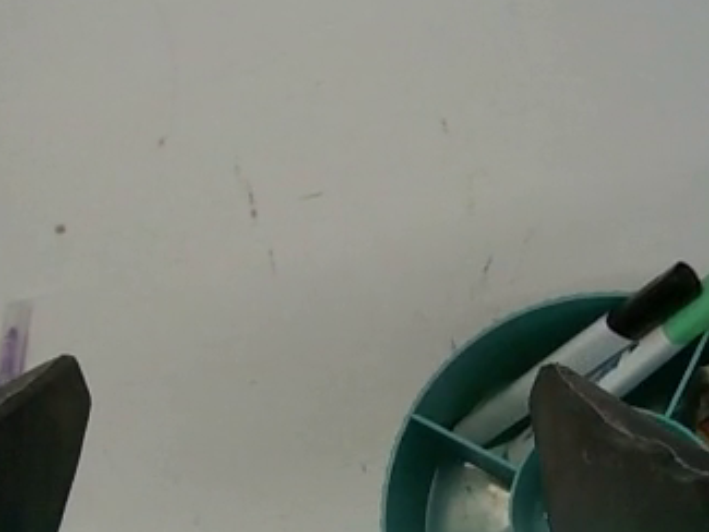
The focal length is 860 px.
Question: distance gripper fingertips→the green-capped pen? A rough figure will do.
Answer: 163 mm

